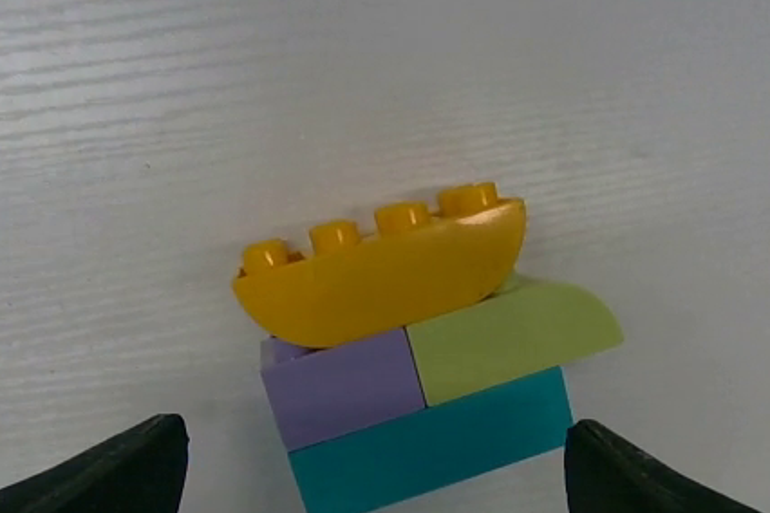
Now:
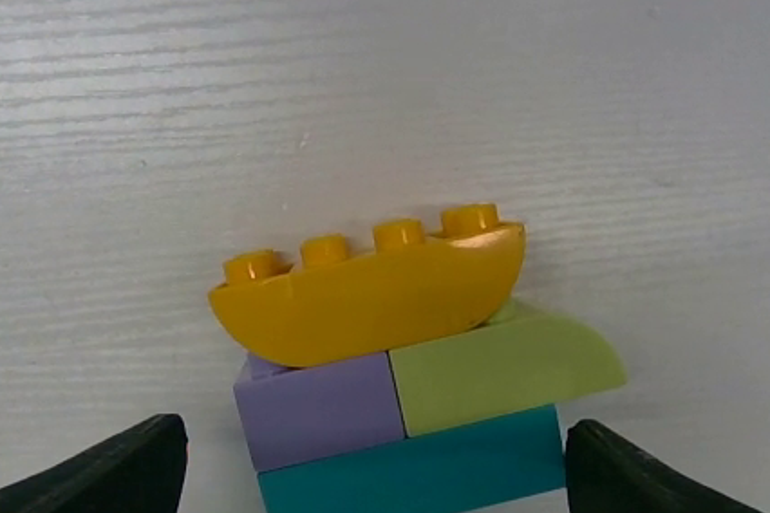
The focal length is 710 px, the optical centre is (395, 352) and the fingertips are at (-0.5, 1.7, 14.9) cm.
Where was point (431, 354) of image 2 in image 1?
[444, 328]
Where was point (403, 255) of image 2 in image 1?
[414, 235]
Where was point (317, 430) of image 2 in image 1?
[343, 406]
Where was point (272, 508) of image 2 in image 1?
[303, 485]
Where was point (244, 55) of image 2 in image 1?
[239, 55]
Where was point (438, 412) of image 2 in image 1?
[454, 382]
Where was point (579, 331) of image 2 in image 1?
[579, 296]
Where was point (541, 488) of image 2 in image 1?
[552, 445]
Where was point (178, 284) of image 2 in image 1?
[191, 282]
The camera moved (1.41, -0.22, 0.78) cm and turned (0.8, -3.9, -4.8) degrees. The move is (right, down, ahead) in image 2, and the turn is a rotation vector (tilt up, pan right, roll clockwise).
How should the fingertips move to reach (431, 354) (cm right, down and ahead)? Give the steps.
Same point in image 1: (444, 328)
Lens distortion: small
With the camera's turn undone = (444, 328) rotated by (-0.8, 3.9, 4.8) degrees = (494, 344)
Disparity in x = 494 - 431 = 63 px
Pixels from centre = 494 - 395 = 99 px
Depth = (focal length × move right - pixels from centre × move ahead) / disparity = (710 × 1.41 - 99 × 0.78) / 63 = (1001.1 - 77.22) / 63 = 923.88 / 63 = 14.7 cm
Right of the camera = (x - centre x) × depth / focal length = (431 - 395) × 14.7 / 710 = 0.7 cm
Down from the camera = (y - centre y) × depth / focal length = (354 - 352) × 14.7 / 710 = 0.0 cm
From the fingertips = (right, down, depth) - fingertips = (0.7, 0.0, 14.7) - (-0.5, 1.7, 14.9) = (1.2, -1.7, -0.2) cm
Between the fingers? maybe
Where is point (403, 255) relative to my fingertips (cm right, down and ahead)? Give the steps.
Same point in image 1: (414, 235)
Lens distortion: small
With the camera's turn undone = (414, 235) rotated by (-0.8, 3.9, 4.8) degrees = (472, 249)
Disparity in x = 472 - 403 = 69 px
Pixels from centre = 472 - 395 = 77 px
Depth = (focal length × move right - pixels from centre × move ahead) / disparity = (710 × 1.41 - 77 × 0.78) / 69 = (1001.1 - 60.06) / 69 = 941.04 / 69 = 13.6 cm
Right of the camera = (x - centre x) × depth / focal length = (403 - 395) × 13.6 / 710 = 0.2 cm
Down from the camera = (y - centre y) × depth / focal length = (255 - 352) × 13.6 / 710 = -1.9 cm
From the fingertips = (right, down, depth) - fingertips = (0.2, -1.9, 13.6) - (-0.5, 1.7, 14.9) = (0.7, -3.6, -1.3) cm
Between the fingers? no
